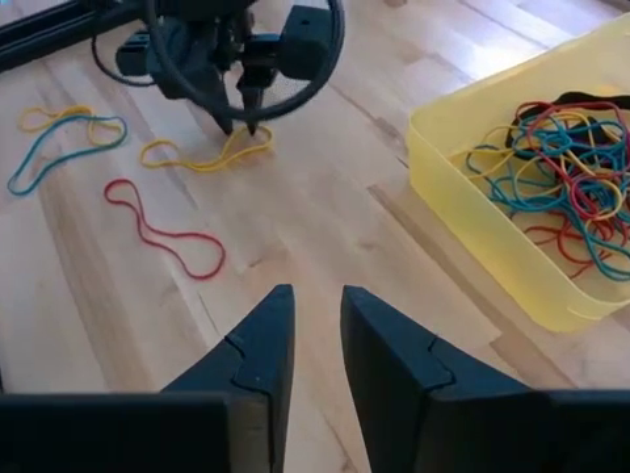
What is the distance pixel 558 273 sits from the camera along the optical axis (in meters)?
0.248

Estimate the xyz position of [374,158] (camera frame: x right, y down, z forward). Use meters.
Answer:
(0.054, -0.071, 0.394)

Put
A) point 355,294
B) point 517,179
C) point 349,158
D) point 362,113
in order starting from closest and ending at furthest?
point 355,294
point 517,179
point 349,158
point 362,113

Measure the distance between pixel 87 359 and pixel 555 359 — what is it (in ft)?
1.060

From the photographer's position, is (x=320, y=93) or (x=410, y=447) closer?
(x=410, y=447)

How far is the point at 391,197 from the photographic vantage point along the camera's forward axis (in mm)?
368

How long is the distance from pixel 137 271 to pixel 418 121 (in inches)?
9.91

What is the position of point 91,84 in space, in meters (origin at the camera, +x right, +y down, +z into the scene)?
(-0.261, -0.177, 0.479)

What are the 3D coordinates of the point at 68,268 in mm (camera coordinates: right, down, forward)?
(-206, 27, 342)

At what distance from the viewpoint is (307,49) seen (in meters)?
0.339

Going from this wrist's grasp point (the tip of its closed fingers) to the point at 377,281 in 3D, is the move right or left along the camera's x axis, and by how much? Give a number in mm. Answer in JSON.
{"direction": "right", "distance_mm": 44}

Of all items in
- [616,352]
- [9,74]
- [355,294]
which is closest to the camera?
[355,294]

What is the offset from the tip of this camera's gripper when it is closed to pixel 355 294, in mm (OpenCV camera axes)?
(7, -5, -10)

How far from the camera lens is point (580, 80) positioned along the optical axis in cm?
41.1

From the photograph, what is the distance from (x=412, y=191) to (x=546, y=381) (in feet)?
0.561

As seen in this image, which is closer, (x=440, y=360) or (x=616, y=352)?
(x=440, y=360)

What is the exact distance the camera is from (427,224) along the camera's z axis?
1.155 feet

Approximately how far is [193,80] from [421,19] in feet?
1.089

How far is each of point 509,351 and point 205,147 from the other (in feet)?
1.020

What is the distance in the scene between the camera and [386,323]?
83mm

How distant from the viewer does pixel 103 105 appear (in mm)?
456

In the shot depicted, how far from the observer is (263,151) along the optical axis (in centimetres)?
40.5

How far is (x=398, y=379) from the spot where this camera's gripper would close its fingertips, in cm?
4.1

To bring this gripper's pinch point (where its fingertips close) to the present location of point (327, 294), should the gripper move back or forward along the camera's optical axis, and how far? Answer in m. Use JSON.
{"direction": "forward", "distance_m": 0.211}

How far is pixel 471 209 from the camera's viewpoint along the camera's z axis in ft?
0.983

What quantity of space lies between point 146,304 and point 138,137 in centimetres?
19.2

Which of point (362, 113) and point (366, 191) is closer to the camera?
point (366, 191)
